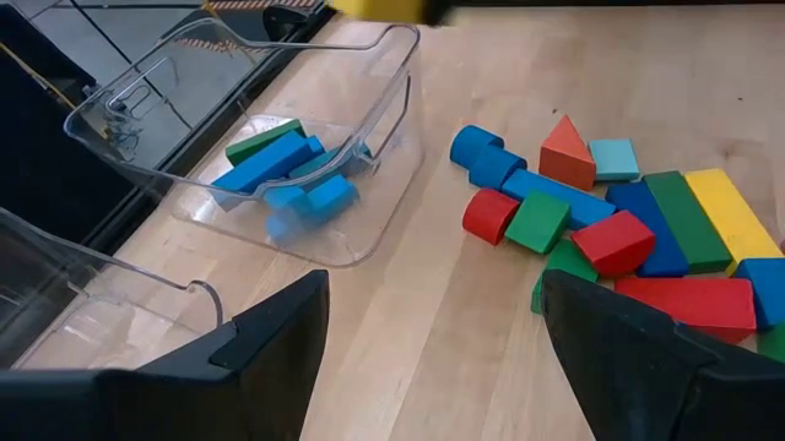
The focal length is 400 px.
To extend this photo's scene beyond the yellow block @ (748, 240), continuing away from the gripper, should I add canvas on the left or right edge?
right

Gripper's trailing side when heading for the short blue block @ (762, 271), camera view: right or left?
left

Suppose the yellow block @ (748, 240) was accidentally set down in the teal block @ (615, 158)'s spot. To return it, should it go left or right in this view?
right

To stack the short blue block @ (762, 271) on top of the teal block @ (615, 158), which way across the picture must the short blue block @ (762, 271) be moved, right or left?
left

